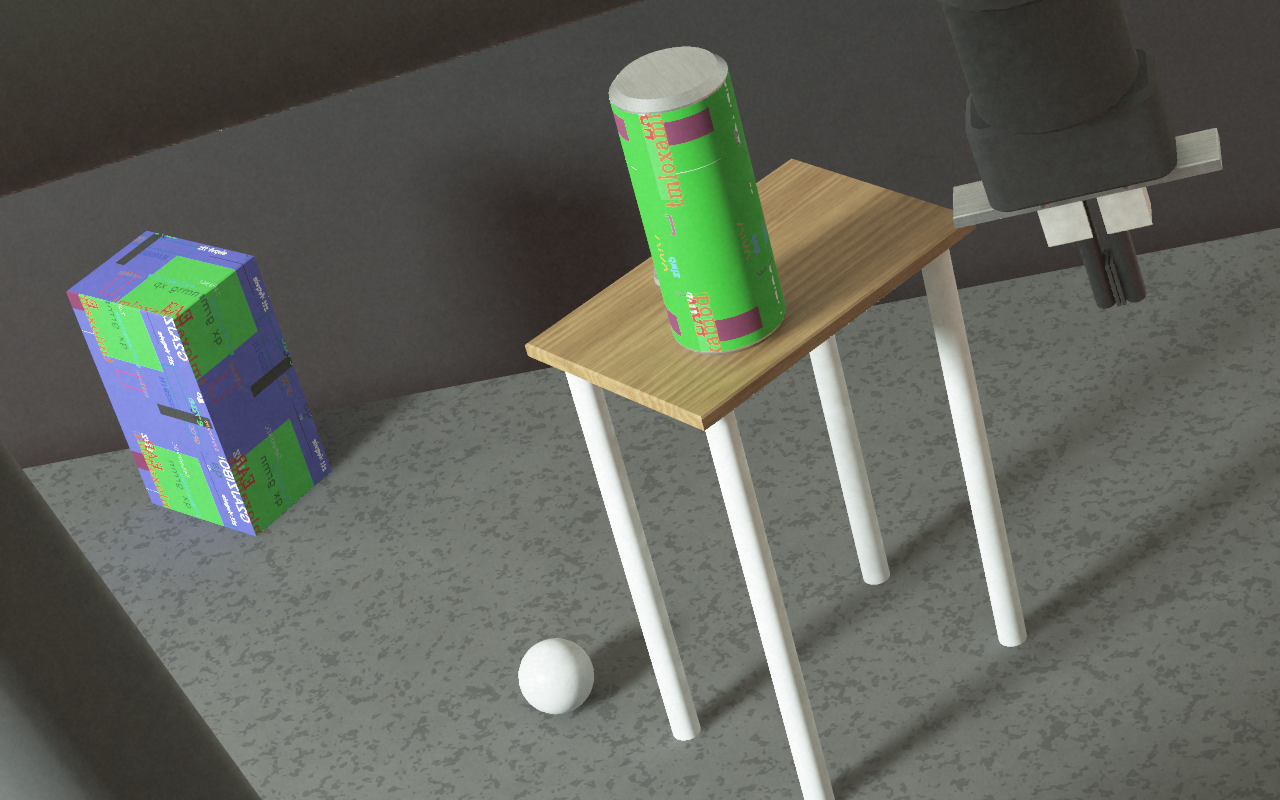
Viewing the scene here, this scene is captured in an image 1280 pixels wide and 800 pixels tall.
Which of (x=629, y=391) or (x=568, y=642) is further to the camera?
(x=568, y=642)

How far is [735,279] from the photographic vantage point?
4.143ft

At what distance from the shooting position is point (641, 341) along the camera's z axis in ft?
4.310

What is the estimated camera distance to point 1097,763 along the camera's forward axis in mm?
1383

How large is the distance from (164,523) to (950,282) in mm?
606

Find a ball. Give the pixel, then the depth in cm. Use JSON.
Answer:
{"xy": [556, 676], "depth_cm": 148.3}

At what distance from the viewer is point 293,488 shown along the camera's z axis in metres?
1.726

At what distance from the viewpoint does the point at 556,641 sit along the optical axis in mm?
1496

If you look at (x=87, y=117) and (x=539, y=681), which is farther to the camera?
(x=539, y=681)

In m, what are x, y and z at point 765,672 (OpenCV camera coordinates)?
(0.066, 0.143, 1.497)

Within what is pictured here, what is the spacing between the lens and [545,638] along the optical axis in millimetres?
1564

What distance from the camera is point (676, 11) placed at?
1886 millimetres

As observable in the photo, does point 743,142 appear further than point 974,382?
No

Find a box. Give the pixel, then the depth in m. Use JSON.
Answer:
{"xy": [201, 380], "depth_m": 1.649}

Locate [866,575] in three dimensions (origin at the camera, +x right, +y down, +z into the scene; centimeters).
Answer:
(12.2, 9.4, 153.5)

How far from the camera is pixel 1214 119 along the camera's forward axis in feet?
6.328

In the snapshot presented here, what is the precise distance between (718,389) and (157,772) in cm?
37.3

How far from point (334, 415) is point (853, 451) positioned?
43.7cm

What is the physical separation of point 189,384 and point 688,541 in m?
0.305
